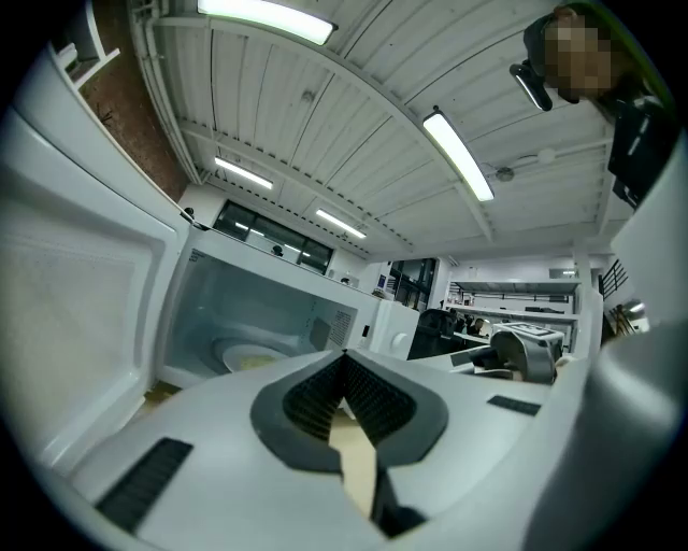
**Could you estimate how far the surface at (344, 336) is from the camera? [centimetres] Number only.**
29.8

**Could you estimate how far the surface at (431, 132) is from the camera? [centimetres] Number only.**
107.0

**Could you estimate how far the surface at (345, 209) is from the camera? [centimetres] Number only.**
305.7

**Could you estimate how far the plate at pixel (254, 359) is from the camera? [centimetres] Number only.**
26.4

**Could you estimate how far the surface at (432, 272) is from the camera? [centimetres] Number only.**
414.1

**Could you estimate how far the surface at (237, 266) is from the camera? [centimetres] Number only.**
19.8

